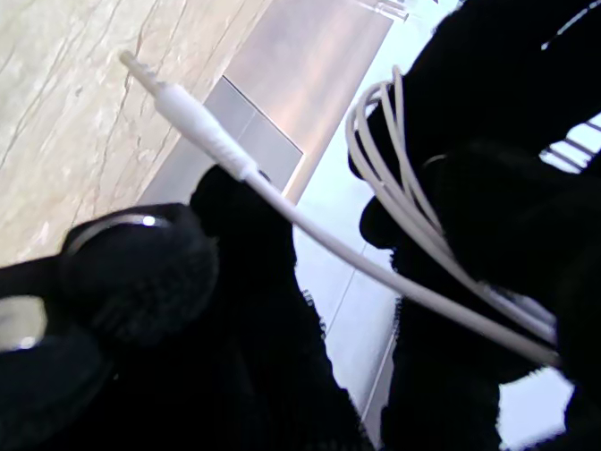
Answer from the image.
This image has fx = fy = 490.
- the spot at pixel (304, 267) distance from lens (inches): 19.5
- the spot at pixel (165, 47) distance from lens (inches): 13.3
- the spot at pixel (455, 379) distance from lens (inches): 4.4
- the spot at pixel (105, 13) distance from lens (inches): 9.9
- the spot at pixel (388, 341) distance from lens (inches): 19.1
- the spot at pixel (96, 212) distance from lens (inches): 14.6
